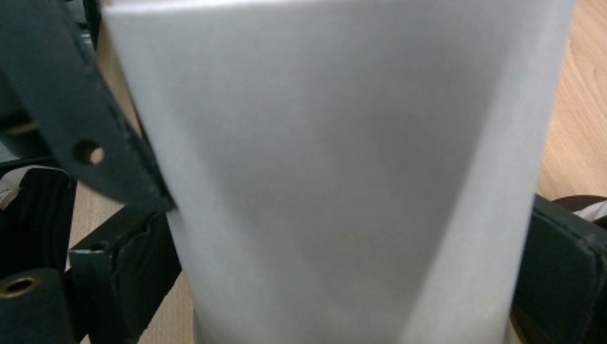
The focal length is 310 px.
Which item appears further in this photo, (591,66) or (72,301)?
(591,66)

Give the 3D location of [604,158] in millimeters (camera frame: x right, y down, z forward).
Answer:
(191, -8, 196)

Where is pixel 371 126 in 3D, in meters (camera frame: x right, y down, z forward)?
(0.010, -0.006, 0.045)

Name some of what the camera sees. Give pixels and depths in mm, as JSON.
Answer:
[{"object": "single paper cup", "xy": [337, 187], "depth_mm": 50}]

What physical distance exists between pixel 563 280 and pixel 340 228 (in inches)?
1.96

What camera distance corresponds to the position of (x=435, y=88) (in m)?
0.043

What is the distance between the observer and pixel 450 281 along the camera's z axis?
0.186ft

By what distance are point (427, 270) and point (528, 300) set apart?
3.8 centimetres

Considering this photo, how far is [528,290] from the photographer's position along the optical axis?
73mm

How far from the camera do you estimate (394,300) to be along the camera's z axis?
0.057 metres

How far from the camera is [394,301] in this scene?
0.057 m

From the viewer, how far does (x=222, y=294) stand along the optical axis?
0.208ft

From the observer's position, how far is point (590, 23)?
262 millimetres

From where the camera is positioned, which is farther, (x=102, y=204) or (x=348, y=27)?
(x=102, y=204)

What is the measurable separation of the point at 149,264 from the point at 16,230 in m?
0.245

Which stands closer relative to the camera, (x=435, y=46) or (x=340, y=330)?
(x=435, y=46)

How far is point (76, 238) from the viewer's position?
6.07 inches

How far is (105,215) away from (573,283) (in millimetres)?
185
